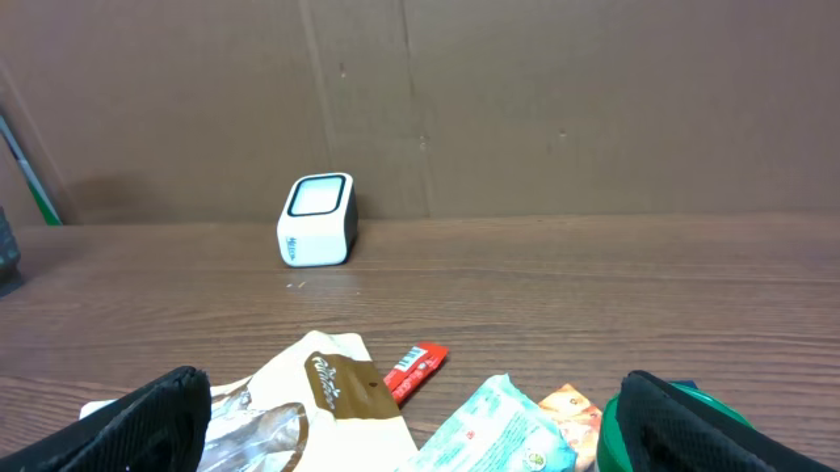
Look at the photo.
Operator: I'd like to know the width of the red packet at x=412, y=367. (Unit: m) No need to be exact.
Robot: In reality, the red packet at x=412, y=367 is 0.03 m wide.
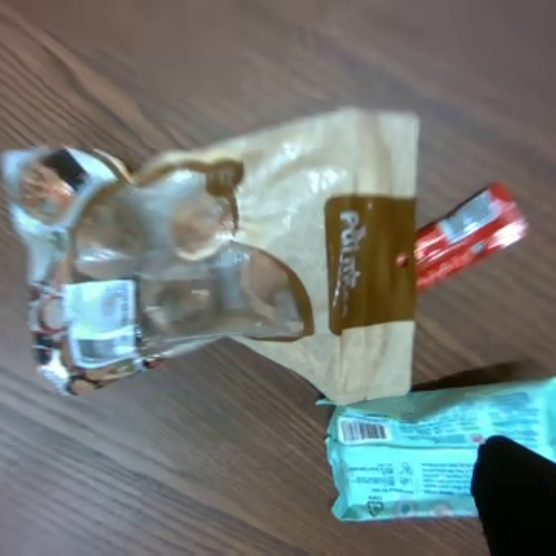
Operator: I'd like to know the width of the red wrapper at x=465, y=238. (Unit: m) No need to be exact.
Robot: In reality, the red wrapper at x=465, y=238 is 0.03 m wide.
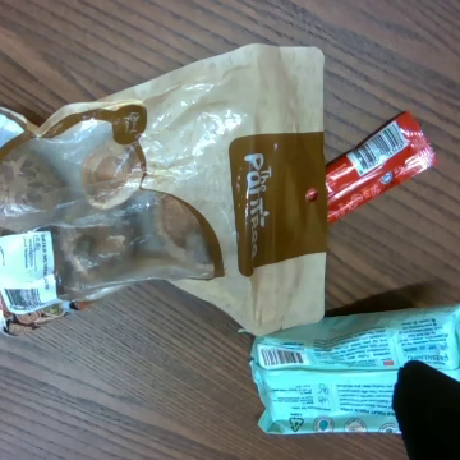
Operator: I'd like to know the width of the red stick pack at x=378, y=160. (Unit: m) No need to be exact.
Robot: In reality, the red stick pack at x=378, y=160 is 0.03 m wide.
